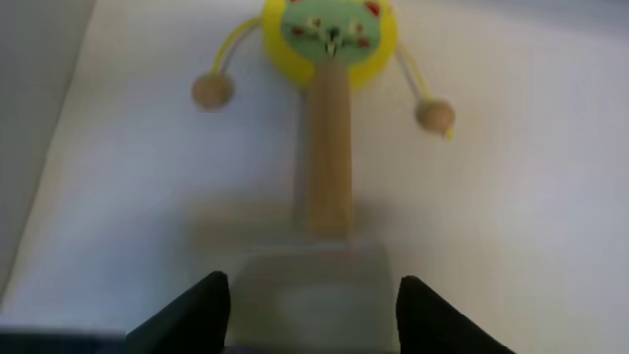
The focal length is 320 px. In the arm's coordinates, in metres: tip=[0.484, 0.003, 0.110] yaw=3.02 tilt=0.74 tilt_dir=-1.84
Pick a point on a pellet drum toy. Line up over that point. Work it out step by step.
Pellet drum toy: pixel (327, 108)
Going straight down, the gripper lands at: (309, 276)
Error right in the image ≈ 0.004 m
Error up in the image ≈ 0.057 m
Image right, in the arm's axes = (cos(yaw), sin(yaw)) = (cos(3.02), sin(3.02)) = (-0.993, 0.121)
Image up, in the arm's axes = (-sin(yaw), cos(yaw)) = (-0.121, -0.993)
Move = error right × image right + error up × image up = 0.004 × (-0.993, 0.121) + 0.057 × (-0.121, -0.993) = (-0.011, -0.056) m
Target = tip + move = (0.484, 0.003) + (-0.011, -0.056) = (0.473, -0.053) m
Distance to move = √((-0.011)² + (-0.056)²) = 0.057 m
Lined up before moving (within 0.02 m)? 0.057 ≥ 0.02, so no
